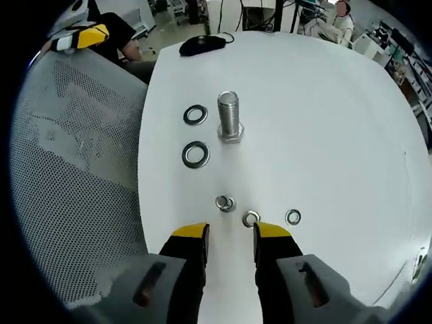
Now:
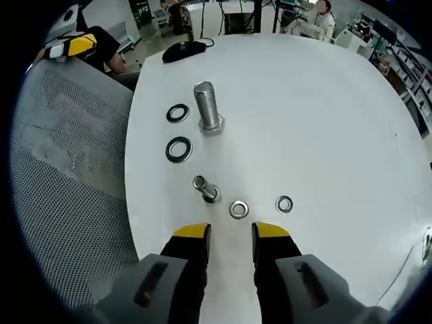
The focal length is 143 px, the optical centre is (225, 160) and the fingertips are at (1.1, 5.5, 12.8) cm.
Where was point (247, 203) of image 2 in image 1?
[259, 213]
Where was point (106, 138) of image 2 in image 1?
[118, 129]
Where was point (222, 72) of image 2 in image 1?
[241, 73]
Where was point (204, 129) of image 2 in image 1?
[223, 137]
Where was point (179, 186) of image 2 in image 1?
[195, 193]
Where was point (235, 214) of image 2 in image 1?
[248, 223]
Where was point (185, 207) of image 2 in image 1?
[199, 212]
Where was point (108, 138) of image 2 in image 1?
[120, 129]
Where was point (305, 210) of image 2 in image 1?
[311, 223]
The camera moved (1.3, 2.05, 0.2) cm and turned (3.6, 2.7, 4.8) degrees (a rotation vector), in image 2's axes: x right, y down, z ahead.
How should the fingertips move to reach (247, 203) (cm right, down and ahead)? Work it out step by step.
Same point in image 1: (259, 213)
Lens distortion: too large to triangulate
Depth by eye ≈ 14.2 cm
Right of the camera = (x − centre x) × depth ÷ focal length = (247 − 225) × 14.2 ÷ 143 = 2.2 cm
Down from the camera = (y − centre y) × depth ÷ focal length = (203 − 160) × 14.2 ÷ 143 = 4.3 cm
Offset = (right, down, depth) − fingertips = (2.2, 4.3, 14.2) − (1.1, 5.5, 12.8) = (1.1, -1.2, 1.4) cm
Between the fingers? maybe
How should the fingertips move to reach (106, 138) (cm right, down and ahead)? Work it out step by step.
Same point in image 1: (118, 129)
Lens distortion: too large to triangulate
Depth by eye ≈ 17.5 cm
Right of the camera ≈ -19.9 cm
Down from the camera ≈ -3.7 cm
Offset = (right, down, depth) − fingertips = (-19.9, -3.7, 17.5) − (1.1, 5.5, 12.8) = (-21.0, -9.2, 4.7) cm
Between the fingers? no
